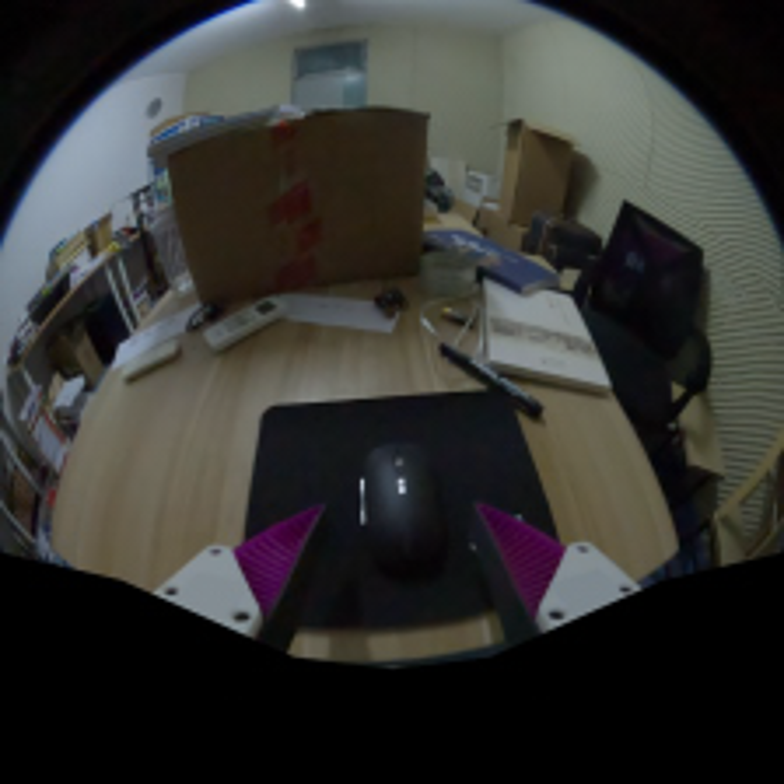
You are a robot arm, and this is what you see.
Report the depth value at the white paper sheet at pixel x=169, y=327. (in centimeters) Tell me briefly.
Estimated at 43.7 centimetres.
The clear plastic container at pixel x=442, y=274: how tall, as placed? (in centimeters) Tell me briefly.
I'd say 5.2 centimetres.
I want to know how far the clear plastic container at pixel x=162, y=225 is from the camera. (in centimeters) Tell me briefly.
Roughly 39.3 centimetres from the viewpoint.
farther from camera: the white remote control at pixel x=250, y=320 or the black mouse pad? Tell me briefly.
That would be the white remote control.
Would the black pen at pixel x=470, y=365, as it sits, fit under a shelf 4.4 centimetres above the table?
yes
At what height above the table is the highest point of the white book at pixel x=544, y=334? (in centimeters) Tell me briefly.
Its top is 2.1 centimetres up.
